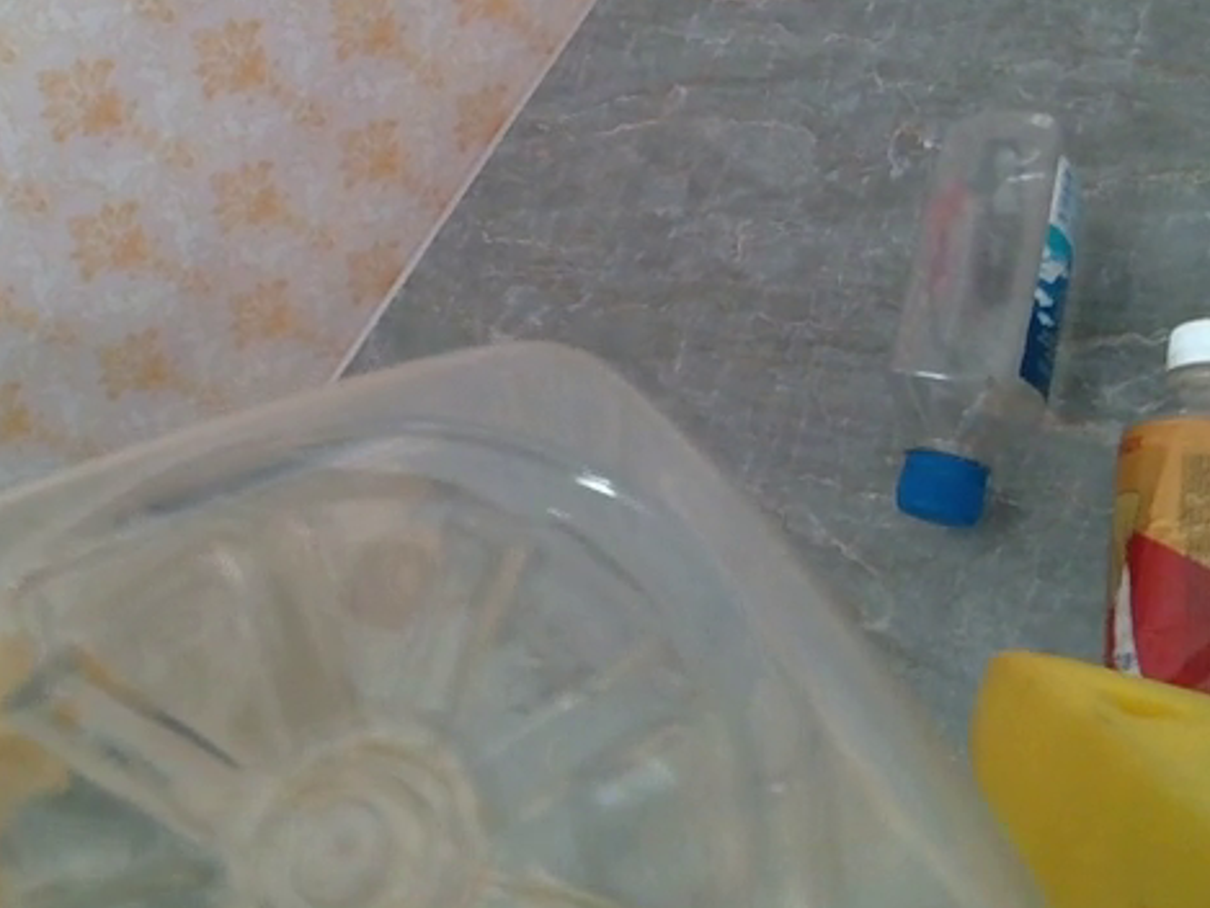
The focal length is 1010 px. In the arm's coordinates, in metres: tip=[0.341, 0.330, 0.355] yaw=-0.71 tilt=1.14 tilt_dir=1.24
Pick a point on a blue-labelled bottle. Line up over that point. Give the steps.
Blue-labelled bottle: pixel (981, 326)
Where the gripper would land: (1191, 865)
Error right in the image: about -0.009 m
Error up in the image: about 0.177 m
Image right, in the arm's axes = (cos(yaw), sin(yaw)) = (cos(-0.71), sin(-0.71)) = (0.758, -0.652)
Image up, in the arm's axes = (-sin(yaw), cos(yaw)) = (0.652, 0.758)
Move = error right * image right + error up * image up = -0.009 * (0.758, -0.652) + 0.177 * (0.652, 0.758) = (0.109, 0.140) m
New position = tip + move = (0.341, 0.330) + (0.109, 0.140) = (0.450, 0.470) m
Length of the move = sqrt(0.109^2 + 0.140^2) = 0.177 m
Lined up already (within 0.02 m)? 0.177 >= 0.02, so no
